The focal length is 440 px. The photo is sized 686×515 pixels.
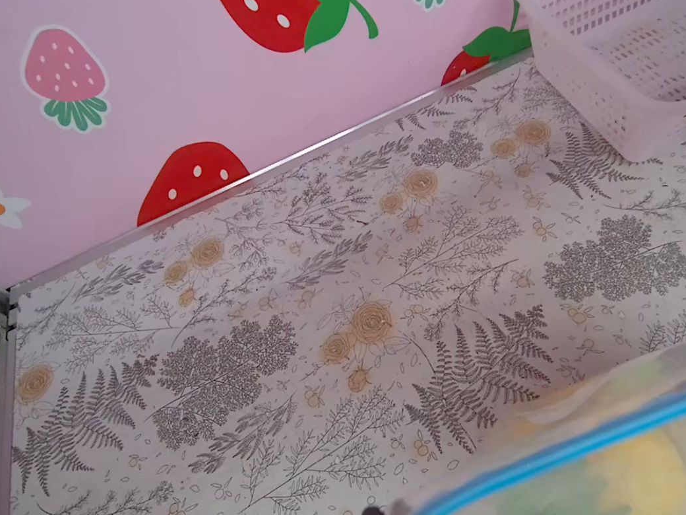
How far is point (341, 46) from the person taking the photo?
54.0 cm

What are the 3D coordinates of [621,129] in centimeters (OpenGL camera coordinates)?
(28.4, 12.1, -42.8)

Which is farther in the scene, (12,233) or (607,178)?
(12,233)

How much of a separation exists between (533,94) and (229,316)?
44.6 centimetres

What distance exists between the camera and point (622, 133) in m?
0.433

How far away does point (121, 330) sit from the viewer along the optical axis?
51.5cm

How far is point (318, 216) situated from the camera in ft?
1.737

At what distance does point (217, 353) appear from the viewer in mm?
468

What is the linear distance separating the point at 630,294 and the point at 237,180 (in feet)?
1.604

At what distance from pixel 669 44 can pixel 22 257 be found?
2.769ft

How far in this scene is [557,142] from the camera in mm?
499

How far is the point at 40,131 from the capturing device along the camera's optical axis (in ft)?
1.633

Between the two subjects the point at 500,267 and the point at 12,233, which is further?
the point at 12,233

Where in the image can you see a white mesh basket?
(597, 65)

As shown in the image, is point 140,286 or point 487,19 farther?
point 487,19

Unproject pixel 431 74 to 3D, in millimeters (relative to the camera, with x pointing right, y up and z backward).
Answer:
(123, 233, -605)

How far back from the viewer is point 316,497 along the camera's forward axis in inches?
14.58

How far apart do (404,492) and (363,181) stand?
32.6 cm
